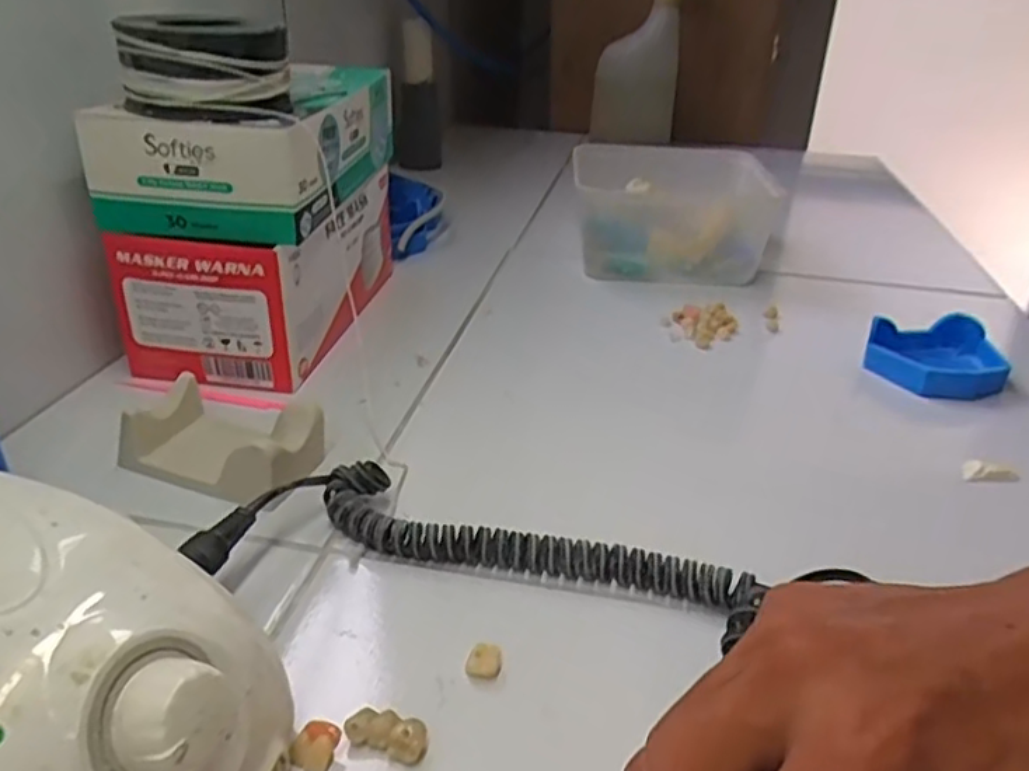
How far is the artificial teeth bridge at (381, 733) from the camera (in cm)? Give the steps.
Edge pixels: (345, 719), (427, 748)
True span ≈ 2.8 cm
Span in pixels = √((427 − 345)² + (748 − 719)²) = 87 px
Focal length ≈ 790 px
Distance = focal length × true span ÷ span in pixels = 790 × 2.8 ÷ 87 = 25.4 cm
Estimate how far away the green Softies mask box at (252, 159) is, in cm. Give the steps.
Edge pixels: (89, 196), (393, 135)
True span ≈ 18.6 cm
Span in pixels = √((393 − 89)² + (196 − 135)²) = 310 px
Distance = focal length × true span ÷ span in pixels = 790 × 18.6 ÷ 310 = 47.4 cm
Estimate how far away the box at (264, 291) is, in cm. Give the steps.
Edge pixels: (118, 327), (394, 263)
True span ≈ 18.3 cm
Span in pixels = √((394 − 118)² + (327 − 263)²) = 283 px
Distance = focal length × true span ÷ span in pixels = 790 × 18.3 ÷ 283 = 51.1 cm
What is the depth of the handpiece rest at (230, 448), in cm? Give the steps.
Edge pixels: (121, 414), (321, 463)
True span ≈ 9.8 cm
Span in pixels = √((321 − 121)² + (463 − 414)²) = 206 px
Distance = focal length × true span ÷ span in pixels = 790 × 9.8 ÷ 206 = 37.6 cm
